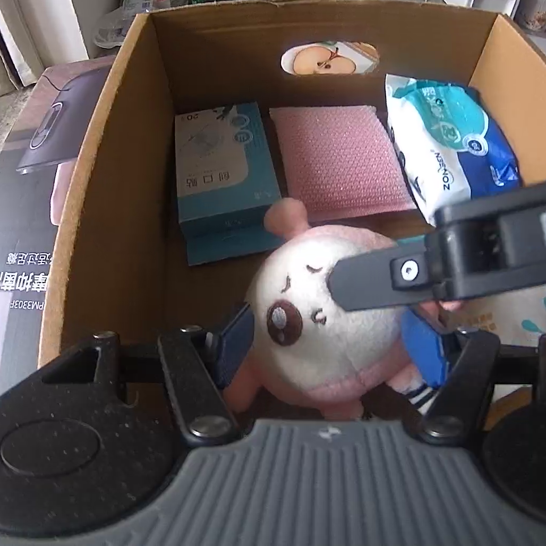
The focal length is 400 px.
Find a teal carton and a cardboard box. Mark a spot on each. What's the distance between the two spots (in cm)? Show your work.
Teal carton: pixel (225, 170), depth: about 26.8 cm
Cardboard box: pixel (119, 273), depth: about 16.8 cm
Offset across the image: about 6.6 cm
Depth offset = 26.8 - 16.8 = 10.0 cm
Distance = sqrt(offset across the image^2 + depth offset^2) = sqrt(6.6^2 + 10.0^2) = 12.0 cm
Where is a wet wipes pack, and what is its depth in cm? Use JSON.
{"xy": [455, 153], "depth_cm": 27.6}
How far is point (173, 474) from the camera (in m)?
0.05
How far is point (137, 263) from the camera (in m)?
0.20
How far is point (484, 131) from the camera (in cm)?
29.3
